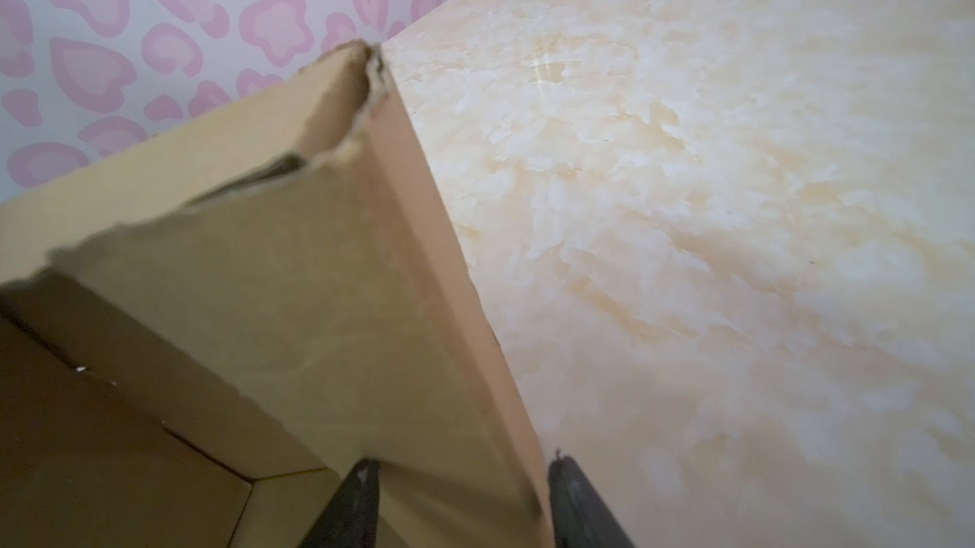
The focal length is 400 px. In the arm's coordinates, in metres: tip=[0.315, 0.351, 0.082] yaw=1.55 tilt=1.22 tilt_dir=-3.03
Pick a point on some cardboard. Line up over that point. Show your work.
Cardboard: at (254, 288)
Spot straight below the gripper: (462, 480)
Gap right in the picture ≈ -0.011 m
Gap up in the picture ≈ 0.010 m
Picture right, in the arm's axes = (cos(yaw), sin(yaw)) = (cos(1.55), sin(1.55)) = (0.021, 1.000)
Picture up, in the arm's axes = (-sin(yaw), cos(yaw)) = (-1.000, 0.021)
Move = gap right × picture right + gap up × picture up = -0.011 × (0.021, 1.000) + 0.010 × (-1.000, 0.021) = (-0.010, -0.011) m
Target = tip + move = (0.315, 0.351) + (-0.010, -0.011) = (0.305, 0.340) m
Length of the move = √((-0.010)² + (-0.011)²) = 0.015 m
Lined up before moving (within 0.02 m)? 0.015 < 0.02, so yes
